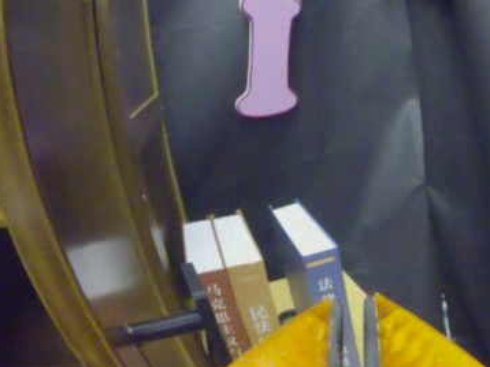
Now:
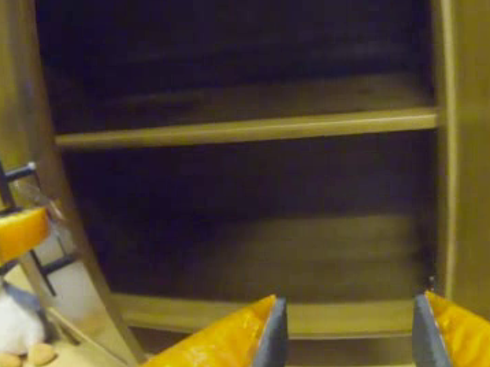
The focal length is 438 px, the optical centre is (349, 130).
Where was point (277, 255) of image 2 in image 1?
[56, 326]
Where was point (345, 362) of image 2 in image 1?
out of view
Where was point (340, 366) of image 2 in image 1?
out of view
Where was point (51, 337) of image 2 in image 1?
out of view
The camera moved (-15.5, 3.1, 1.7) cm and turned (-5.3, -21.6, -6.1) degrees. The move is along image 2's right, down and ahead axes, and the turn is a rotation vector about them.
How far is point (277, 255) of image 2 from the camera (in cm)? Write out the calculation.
Same point in image 1: (56, 326)
Lens distortion: too large to triangulate
Estimated depth ≈ 66.0 cm
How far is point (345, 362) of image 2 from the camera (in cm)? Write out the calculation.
Same point in image 1: out of view, so can't triangulate
Estimated depth ≈ 53.3 cm
